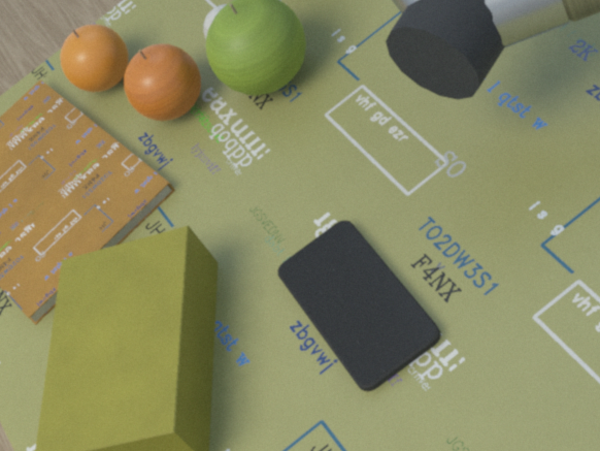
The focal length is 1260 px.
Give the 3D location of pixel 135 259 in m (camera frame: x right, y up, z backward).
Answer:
(-0.125, -0.026, -0.953)

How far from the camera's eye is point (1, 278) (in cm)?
106.6

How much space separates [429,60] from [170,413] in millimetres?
300

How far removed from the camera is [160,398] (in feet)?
2.836

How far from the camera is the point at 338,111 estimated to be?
1035 mm

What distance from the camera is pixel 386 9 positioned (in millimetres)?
1084

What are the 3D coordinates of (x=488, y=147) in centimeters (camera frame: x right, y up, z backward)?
(14.1, 5.9, -94.8)

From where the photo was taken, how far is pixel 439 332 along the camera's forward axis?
86.3 cm

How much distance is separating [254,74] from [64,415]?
322mm

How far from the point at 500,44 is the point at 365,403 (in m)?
0.262

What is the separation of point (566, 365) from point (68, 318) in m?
0.371

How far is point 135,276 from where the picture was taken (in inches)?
37.13

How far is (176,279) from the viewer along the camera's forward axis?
924 mm

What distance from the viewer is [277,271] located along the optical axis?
37.44 inches
